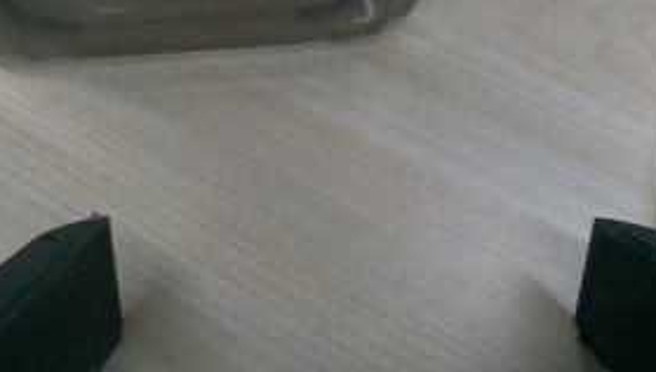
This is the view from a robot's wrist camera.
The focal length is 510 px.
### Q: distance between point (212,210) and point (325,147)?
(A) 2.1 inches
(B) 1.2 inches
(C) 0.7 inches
B

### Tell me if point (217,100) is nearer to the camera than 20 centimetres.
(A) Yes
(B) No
A

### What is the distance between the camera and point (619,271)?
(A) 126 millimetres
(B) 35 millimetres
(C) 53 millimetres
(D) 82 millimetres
D

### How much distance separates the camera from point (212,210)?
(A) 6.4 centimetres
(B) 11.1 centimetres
B

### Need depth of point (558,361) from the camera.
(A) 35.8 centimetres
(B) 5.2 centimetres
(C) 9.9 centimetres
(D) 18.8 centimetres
C

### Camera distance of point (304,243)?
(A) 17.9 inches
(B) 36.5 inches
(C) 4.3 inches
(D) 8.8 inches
C

